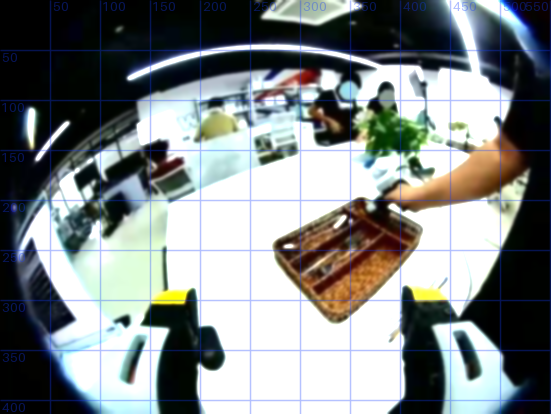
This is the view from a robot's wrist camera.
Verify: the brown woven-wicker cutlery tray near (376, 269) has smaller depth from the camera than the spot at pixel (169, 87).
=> Yes.
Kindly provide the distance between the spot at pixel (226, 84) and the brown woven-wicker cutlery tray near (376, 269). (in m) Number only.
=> 5.556
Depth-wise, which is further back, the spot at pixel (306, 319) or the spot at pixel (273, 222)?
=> spot at pixel (273, 222)
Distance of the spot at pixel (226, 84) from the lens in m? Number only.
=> 3.957
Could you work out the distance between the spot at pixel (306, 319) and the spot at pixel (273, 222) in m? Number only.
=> 0.349
